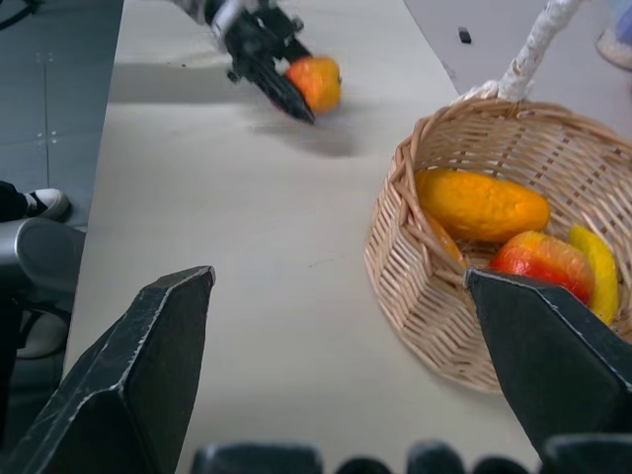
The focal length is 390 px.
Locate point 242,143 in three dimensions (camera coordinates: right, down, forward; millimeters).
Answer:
(-66, -90, 370)

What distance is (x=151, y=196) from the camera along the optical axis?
324 mm

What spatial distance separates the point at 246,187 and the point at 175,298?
274 millimetres

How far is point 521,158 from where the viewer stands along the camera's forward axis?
32.5 cm

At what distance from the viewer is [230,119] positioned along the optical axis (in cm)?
38.5

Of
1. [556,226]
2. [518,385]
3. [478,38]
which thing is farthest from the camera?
[478,38]

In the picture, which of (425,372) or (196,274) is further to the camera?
(425,372)

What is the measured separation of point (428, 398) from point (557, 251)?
0.425 feet

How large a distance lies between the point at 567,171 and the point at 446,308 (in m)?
0.187

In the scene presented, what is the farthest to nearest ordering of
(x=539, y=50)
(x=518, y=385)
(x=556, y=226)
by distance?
(x=556, y=226)
(x=539, y=50)
(x=518, y=385)

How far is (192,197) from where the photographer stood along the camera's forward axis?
1.077 feet

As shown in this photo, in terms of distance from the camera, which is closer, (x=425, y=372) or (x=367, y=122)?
(x=425, y=372)

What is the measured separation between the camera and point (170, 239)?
30.4 cm

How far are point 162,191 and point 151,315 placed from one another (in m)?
0.282

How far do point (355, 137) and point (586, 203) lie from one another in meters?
0.211

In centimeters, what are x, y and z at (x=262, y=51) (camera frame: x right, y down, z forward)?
(-4.2, -16.1, 33.5)

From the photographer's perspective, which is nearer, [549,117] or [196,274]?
[196,274]

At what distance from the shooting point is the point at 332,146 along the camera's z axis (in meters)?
0.384

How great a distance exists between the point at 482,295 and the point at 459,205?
20.9 centimetres

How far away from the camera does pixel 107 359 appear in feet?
0.198

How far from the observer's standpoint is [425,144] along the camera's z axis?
0.275 meters

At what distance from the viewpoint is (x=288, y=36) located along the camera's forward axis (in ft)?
1.172

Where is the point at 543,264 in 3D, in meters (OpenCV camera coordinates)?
(0.149, 0.017, 0.248)
